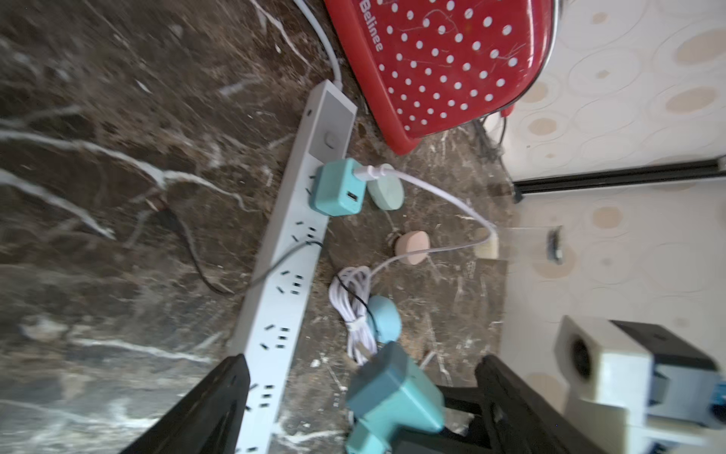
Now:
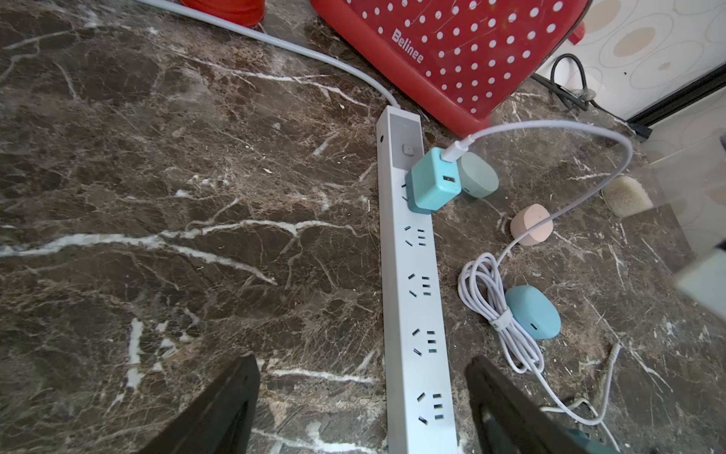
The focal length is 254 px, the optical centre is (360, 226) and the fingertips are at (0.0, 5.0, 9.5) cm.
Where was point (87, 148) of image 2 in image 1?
out of view
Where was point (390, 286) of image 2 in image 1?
[262, 273]
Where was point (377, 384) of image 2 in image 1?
[213, 364]
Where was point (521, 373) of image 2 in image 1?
[356, 365]
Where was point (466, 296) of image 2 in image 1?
[334, 296]
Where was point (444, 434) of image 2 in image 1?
[264, 419]
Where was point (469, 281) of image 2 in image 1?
[341, 285]
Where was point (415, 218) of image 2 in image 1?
[311, 215]
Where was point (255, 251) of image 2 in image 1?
[90, 188]
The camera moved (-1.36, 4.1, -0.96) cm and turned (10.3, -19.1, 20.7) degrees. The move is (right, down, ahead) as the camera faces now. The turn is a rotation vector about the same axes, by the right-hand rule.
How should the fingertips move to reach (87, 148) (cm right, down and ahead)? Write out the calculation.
Same point in image 1: out of view, so can't triangulate
Depth by eye ≈ 19.0 cm
Right of the camera ≈ -20.4 cm
Down from the camera ≈ -5.5 cm
Offset = (right, down, depth) − fingertips = (-20.4, -5.5, 19.0) − (0.0, 5.0, 9.5) = (-20.4, -10.5, 9.5) cm
If I closed now, would that point be between the fingertips? no
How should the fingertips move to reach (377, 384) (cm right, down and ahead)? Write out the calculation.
Same point in image 1: (213, 364)
Lens distortion: small
Without the rotation = (213, 364) rotated by (-10.3, 19.1, -20.7) degrees = (363, 443)
Parallax in y = 443 − 384 = 59 px
Pixels from centre = 443 − 226 = 217 px
Depth = (focal length × move down − pixels from centre × move ahead) ÷ parallax = (254 × 4.1 − 217 × (-0.96)) ÷ 59 = (1041.4 − (-208.32)) ÷ 59 = 1249.72 ÷ 59 = 21.2 cm
Right of the camera ≈ 1.4 cm
Down from the camera ≈ 12.3 cm
Offset = (right, down, depth) − fingertips = (1.4, 12.3, 21.2) − (0.0, 5.0, 9.5) = (1.4, 7.3, 11.7) cm
If I closed now, would that point be between the fingertips? no
